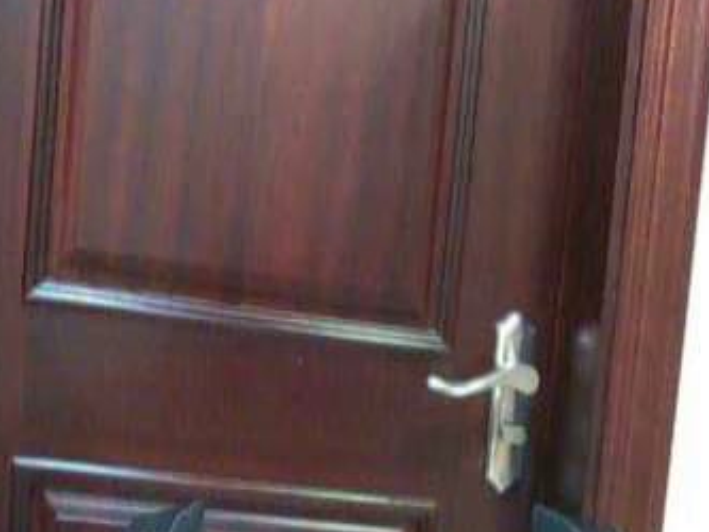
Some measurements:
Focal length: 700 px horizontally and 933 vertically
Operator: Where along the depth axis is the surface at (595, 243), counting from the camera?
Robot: 27.7 in
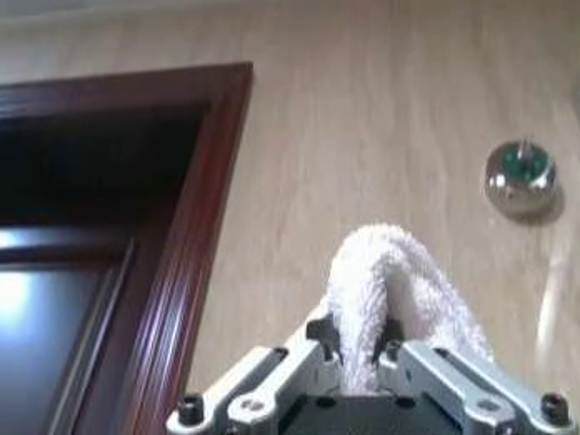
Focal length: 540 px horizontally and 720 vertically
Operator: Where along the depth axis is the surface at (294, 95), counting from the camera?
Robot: 35.4 in
